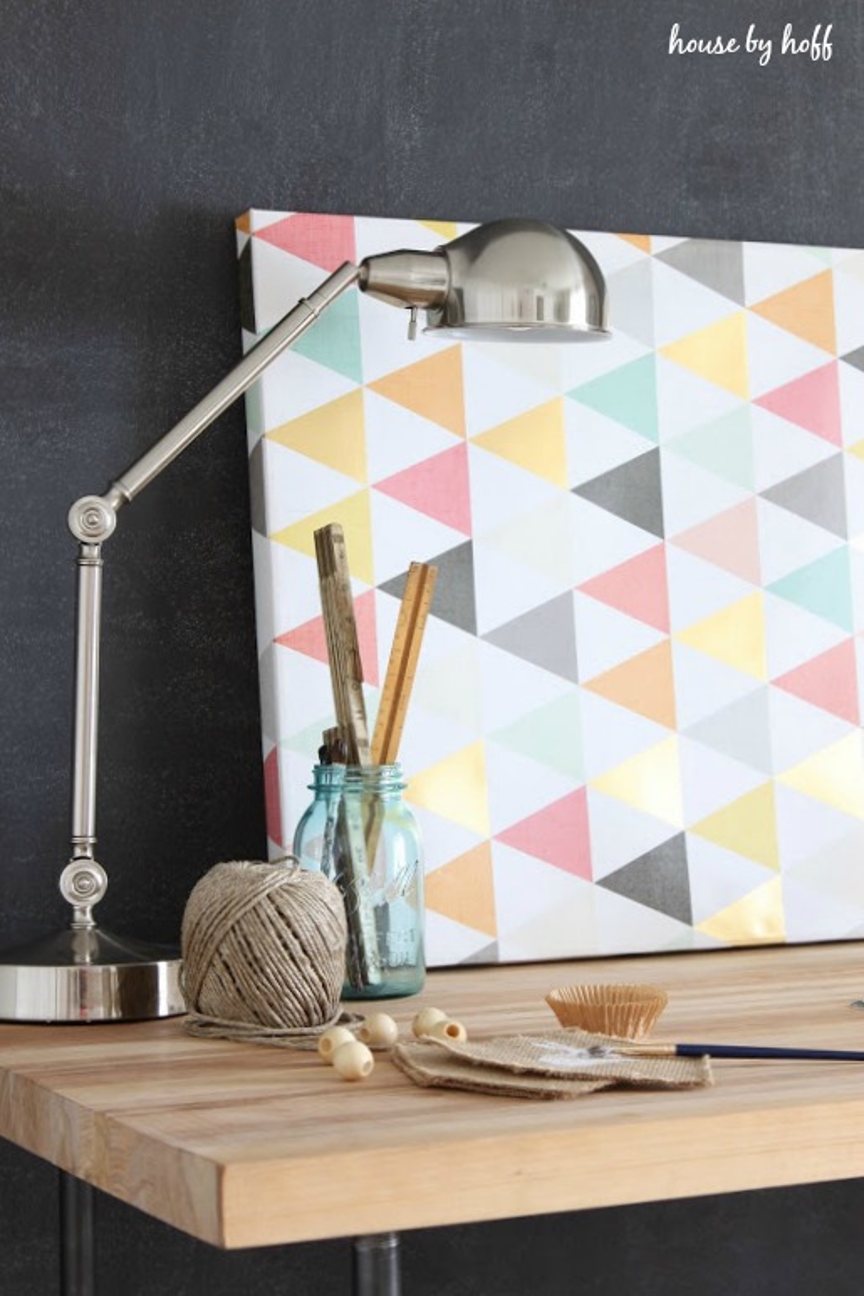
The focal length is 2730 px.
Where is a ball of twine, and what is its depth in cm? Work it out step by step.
Pixel: (262, 952)
Edge pixels: (252, 1039), (274, 863)
Span in pixels = √((274 - 252)² + (1039 - 863)²) = 177 px
Real span ≈ 9.7 cm
Distance from the camera = focal length × real span / span in pixels = 2730 × 9.7 / 177 = 149.6 cm
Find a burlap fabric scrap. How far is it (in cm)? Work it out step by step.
Pixel: (544, 1066)
Edge pixels: (393, 1060), (708, 1070)
Span in pixels = √((708 - 393)² + (1070 - 1060)²) = 315 px
Real span ≈ 15.5 cm
Distance from the camera = focal length × real span / span in pixels = 2730 × 15.5 / 315 = 134.3 cm
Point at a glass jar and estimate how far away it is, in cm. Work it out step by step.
Pixel: (369, 873)
Edge pixels: (348, 766), (395, 996)
Span in pixels = √((395 - 348)² + (996 - 766)²) = 235 px
Real span ≈ 14.2 cm
Distance from the camera = focal length × real span / span in pixels = 2730 × 14.2 / 235 = 165.0 cm
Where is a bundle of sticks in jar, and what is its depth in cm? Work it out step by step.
Pixel: (356, 727)
Edge pixels: (339, 526), (359, 986)
Span in pixels = √((359 - 339)² + (986 - 526)²) = 460 px
Real span ≈ 28.3 cm
Distance from the camera = focal length × real span / span in pixels = 2730 × 28.3 / 460 = 168.0 cm
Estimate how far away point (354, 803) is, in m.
1.645
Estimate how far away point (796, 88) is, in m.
1.998
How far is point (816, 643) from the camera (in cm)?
193.2
